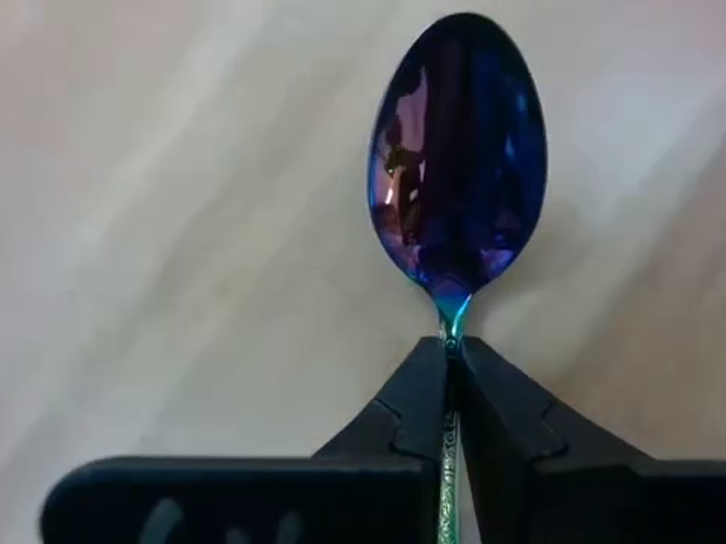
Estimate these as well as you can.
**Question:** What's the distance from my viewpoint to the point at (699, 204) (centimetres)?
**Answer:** 10.0 centimetres

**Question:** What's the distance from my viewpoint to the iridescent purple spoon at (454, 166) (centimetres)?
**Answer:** 9.5 centimetres

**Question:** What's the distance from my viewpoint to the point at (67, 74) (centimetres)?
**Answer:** 12.3 centimetres

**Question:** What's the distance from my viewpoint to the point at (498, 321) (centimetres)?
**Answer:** 10.9 centimetres

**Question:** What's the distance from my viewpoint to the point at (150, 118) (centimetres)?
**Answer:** 12.0 centimetres

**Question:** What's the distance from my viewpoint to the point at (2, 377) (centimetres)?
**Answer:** 13.0 centimetres

